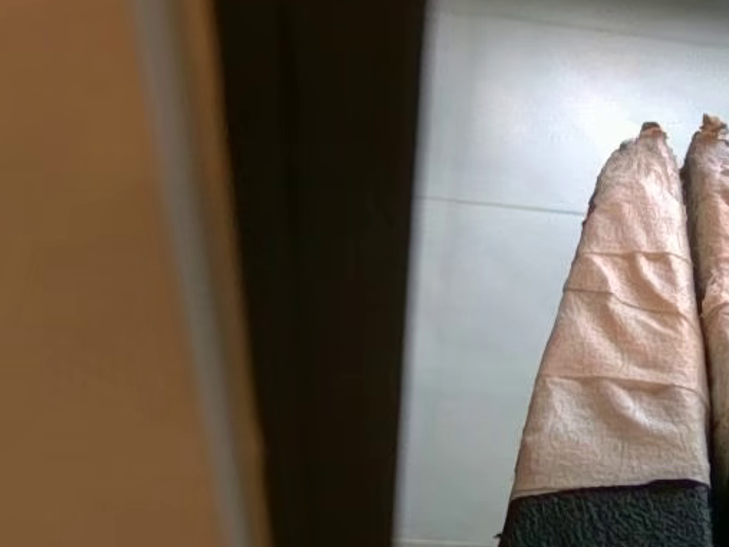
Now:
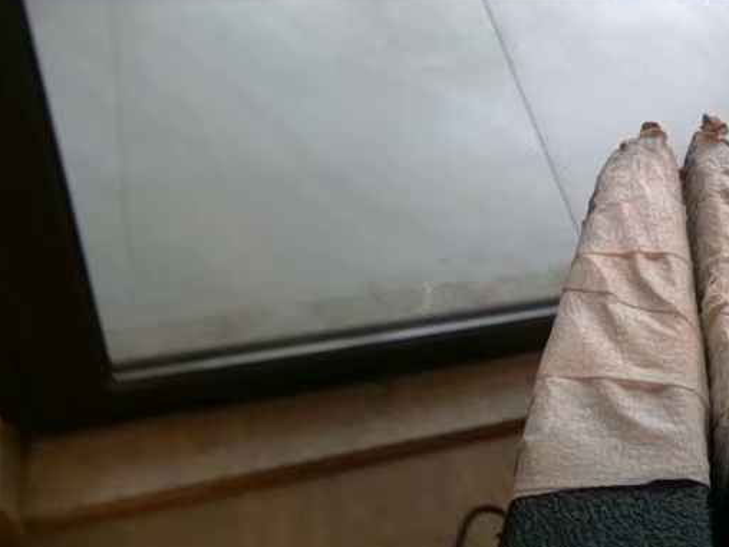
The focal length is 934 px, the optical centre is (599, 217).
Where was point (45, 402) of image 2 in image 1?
out of view
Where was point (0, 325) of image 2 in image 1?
[319, 545]
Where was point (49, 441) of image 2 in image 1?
out of view
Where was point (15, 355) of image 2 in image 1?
out of view
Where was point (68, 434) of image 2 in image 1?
out of view
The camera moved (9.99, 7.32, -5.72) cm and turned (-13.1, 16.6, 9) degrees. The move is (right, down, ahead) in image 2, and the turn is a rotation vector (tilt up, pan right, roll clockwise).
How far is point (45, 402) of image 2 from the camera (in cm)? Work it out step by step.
In image 1: out of view, so can't triangulate
Estimated depth ≈ 106.8 cm
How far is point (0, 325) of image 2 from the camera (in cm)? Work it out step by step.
In image 1: (319, 545)
Lens distortion: too large to triangulate
Estimated depth ≈ 92.6 cm
